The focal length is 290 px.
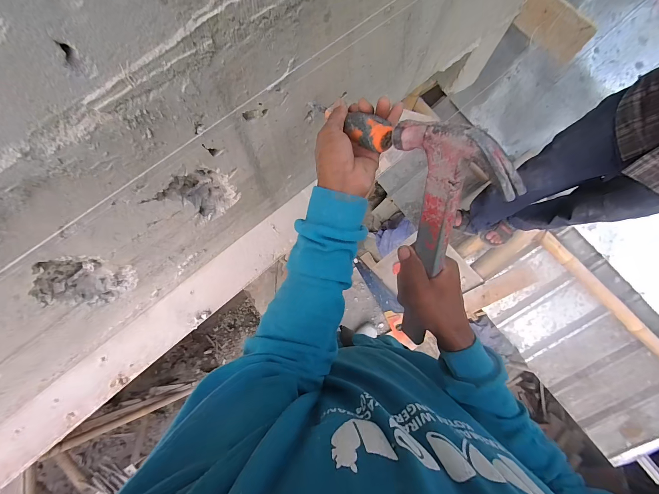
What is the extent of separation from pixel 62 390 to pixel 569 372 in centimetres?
217.5

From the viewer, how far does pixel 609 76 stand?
4.030 feet

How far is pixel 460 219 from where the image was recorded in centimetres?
136.5

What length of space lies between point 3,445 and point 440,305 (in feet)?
2.575

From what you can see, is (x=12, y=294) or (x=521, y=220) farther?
(x=521, y=220)

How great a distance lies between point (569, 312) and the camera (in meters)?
1.609

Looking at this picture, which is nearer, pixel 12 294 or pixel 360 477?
pixel 360 477

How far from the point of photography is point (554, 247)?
4.822 ft

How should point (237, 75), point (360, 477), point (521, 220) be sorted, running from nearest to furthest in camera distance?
point (360, 477), point (237, 75), point (521, 220)

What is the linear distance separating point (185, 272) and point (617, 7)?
1794mm

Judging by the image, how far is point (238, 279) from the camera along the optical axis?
63.9cm

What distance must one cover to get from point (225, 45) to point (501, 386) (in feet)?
1.487

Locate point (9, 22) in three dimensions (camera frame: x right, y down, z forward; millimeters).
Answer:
(-193, -135, 176)

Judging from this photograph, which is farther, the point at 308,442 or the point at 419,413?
the point at 419,413

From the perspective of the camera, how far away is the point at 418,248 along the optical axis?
0.333 meters

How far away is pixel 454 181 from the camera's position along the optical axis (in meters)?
0.264

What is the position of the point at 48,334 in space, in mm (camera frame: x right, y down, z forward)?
(-406, 127, 421)

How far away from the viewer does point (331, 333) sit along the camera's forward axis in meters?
0.355

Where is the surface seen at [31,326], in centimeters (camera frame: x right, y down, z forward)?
(-39.4, 10.6, 38.6)

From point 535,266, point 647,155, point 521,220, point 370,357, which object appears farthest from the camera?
point 535,266

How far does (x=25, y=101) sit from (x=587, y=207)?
122.9 centimetres

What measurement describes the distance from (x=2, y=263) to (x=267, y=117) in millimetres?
318

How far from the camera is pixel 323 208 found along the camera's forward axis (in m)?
0.319
